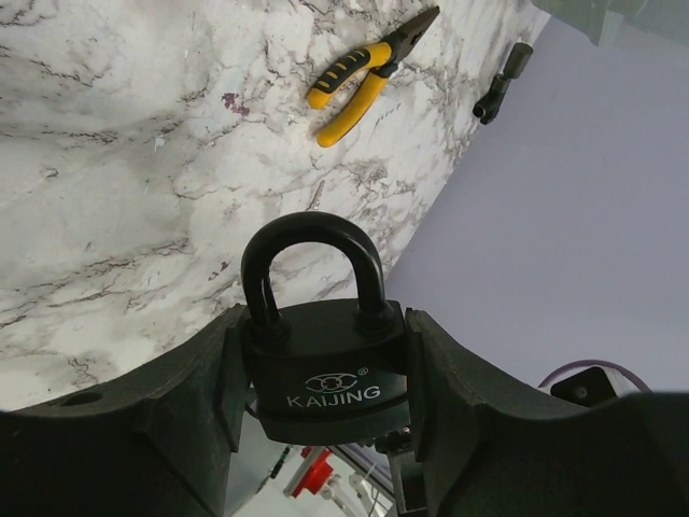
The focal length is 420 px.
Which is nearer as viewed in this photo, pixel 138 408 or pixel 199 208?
pixel 138 408

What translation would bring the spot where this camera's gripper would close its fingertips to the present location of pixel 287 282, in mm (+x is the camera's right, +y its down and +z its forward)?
(-57, 1, 298)

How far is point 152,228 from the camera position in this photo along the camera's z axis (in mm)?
243

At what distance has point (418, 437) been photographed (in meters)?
0.117

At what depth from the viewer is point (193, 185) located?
0.249 meters

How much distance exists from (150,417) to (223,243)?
0.252 m

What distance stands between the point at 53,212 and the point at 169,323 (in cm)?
14.3

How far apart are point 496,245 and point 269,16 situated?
0.631m

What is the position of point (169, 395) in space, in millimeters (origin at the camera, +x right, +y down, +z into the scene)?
(-32, 24, 75)

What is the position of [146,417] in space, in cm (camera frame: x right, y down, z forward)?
(-3.2, 2.5, 6.7)

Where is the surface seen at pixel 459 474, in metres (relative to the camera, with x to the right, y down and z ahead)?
(0.020, 0.038, 0.075)

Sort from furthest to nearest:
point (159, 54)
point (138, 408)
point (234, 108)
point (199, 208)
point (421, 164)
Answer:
point (421, 164) > point (199, 208) > point (234, 108) > point (159, 54) > point (138, 408)

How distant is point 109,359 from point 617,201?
0.742 meters

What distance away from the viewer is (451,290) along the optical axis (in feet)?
2.618

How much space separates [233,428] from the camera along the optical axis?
11.5cm

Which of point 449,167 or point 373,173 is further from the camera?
point 449,167

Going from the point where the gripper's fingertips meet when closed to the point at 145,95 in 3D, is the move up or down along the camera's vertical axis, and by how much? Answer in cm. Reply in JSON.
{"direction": "up", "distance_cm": 9.5}

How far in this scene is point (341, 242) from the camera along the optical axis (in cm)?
11.8

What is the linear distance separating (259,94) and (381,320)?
177 millimetres

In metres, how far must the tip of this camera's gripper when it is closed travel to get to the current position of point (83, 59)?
0.137

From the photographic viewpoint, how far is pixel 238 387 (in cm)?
12.2

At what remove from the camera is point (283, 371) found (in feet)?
0.438

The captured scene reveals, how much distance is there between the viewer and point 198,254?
29.2 cm

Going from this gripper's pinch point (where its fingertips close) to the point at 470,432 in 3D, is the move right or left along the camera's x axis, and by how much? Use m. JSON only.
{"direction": "right", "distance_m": 0.026}

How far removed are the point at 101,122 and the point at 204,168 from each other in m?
0.071

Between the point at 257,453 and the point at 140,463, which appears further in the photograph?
the point at 257,453

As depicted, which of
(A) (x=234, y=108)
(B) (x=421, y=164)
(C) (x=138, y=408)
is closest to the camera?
(C) (x=138, y=408)
